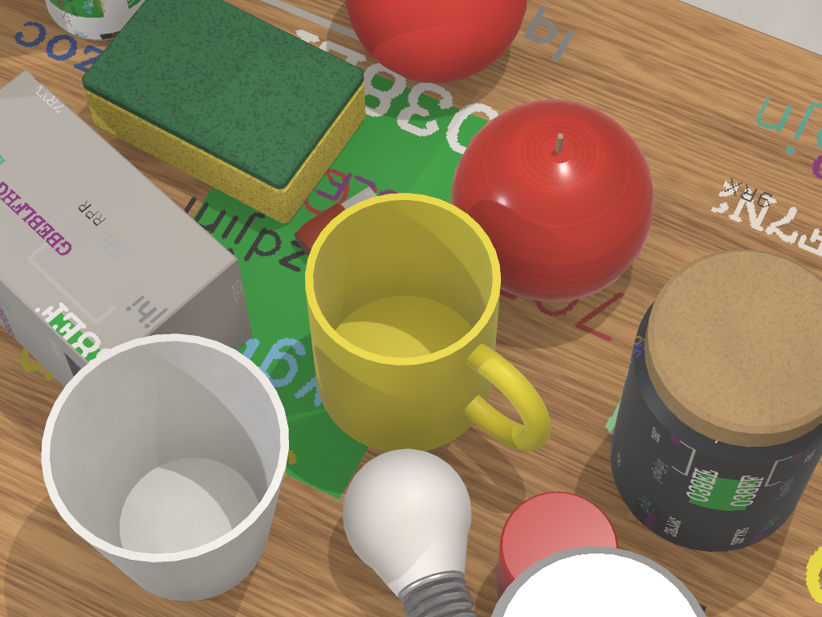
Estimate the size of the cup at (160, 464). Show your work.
Real size: about 9.0 cm
Endpoints: (132, 579), (193, 336)
Size in the image = sqrt((193 - 132)^2 + (579 - 336)^2) = 251 px
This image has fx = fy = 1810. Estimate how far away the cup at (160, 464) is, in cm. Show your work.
Depth = focal length * real size / size in the image = 1810 * 9.0 / 251 = 64.9 cm
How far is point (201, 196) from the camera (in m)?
0.78
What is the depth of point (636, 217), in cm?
70.6
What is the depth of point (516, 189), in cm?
69.6
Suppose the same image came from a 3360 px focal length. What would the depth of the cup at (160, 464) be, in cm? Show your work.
Depth = focal length * real size / size in the image = 3360 * 9.0 / 251 = 120.5 cm
